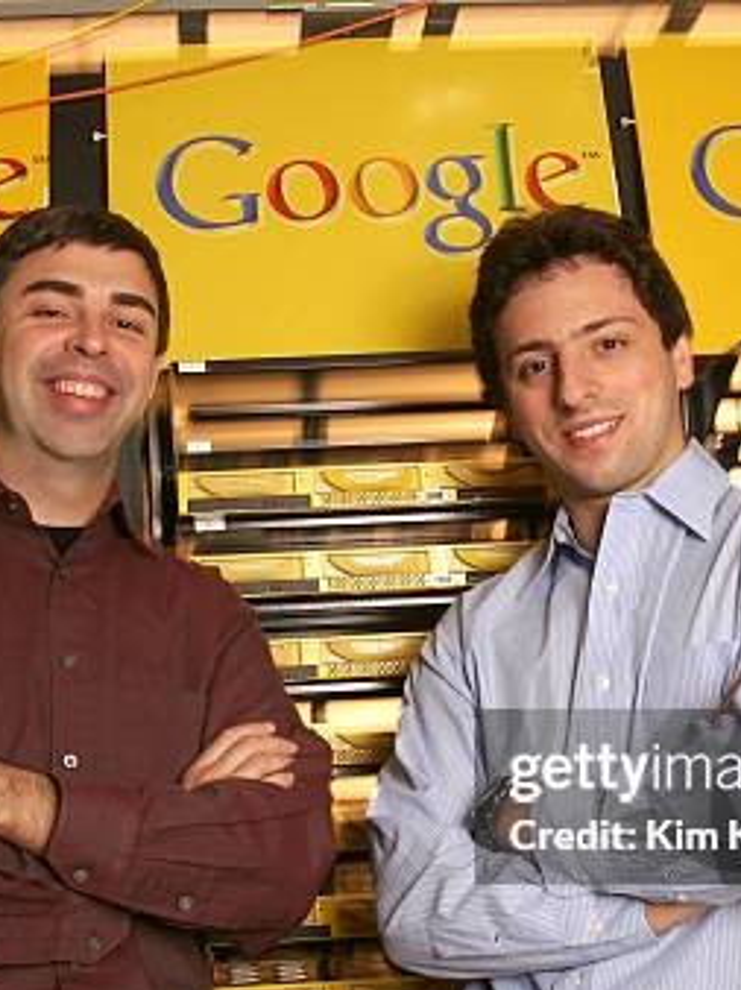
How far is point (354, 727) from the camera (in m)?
2.508
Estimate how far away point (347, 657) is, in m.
2.451
